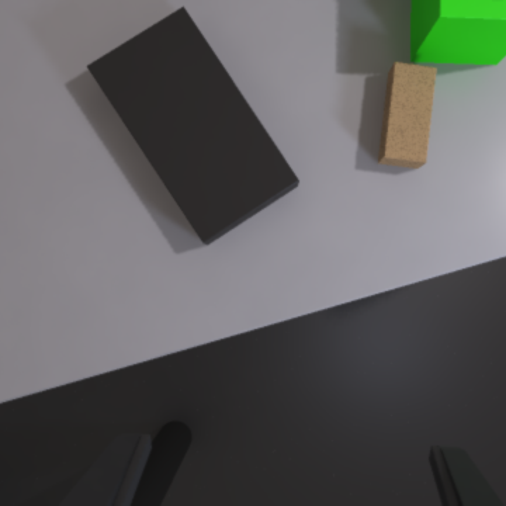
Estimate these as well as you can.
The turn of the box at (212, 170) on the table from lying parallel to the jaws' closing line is 54°.
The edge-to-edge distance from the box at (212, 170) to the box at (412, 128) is 7.2 centimeters.
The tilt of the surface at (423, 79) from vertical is 90°.
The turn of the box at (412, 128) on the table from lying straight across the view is 83°.
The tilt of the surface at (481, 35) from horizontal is 90°.
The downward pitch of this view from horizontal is 87°.
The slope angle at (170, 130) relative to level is 0°.
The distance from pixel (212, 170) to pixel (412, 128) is 16.6 centimeters.
